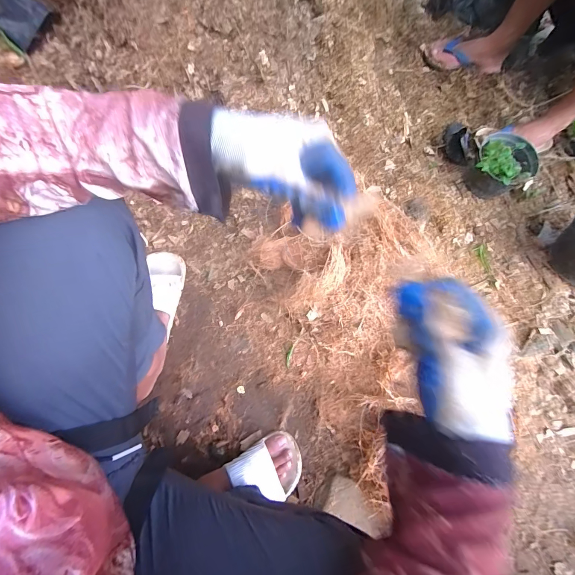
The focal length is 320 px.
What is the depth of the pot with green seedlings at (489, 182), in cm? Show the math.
Endpoints: (464, 171), (537, 171)
Physical span: about 18.8 cm
Span in pixels = 537 - 464 = 73 px
Depth = focal length * physical span / span in pixels = 320 * 18.8 / 73 = 82.4 cm
